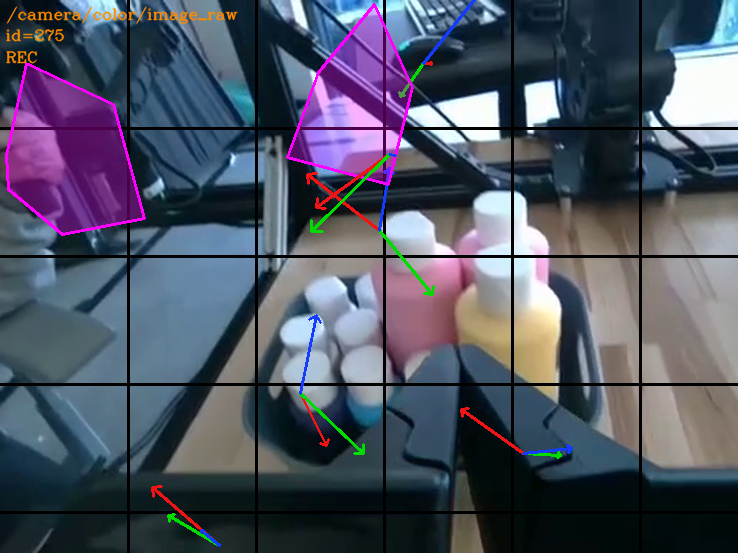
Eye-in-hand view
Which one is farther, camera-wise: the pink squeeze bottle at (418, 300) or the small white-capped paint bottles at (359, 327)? the small white-capped paint bottles
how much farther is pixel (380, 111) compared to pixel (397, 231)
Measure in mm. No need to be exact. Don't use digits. two hundred seventy-four millimetres
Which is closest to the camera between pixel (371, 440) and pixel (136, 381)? pixel (371, 440)
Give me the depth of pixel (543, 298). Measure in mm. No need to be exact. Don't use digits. two hundred twenty-four millimetres
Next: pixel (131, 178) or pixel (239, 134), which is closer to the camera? pixel (131, 178)
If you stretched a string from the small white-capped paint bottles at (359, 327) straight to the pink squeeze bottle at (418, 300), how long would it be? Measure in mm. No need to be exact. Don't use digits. sixty-two millimetres
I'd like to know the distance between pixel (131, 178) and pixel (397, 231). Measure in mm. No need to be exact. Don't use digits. five hundred twenty-three millimetres
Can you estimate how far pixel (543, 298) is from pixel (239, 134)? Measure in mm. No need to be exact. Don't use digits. three thousand two hundred twenty-two millimetres
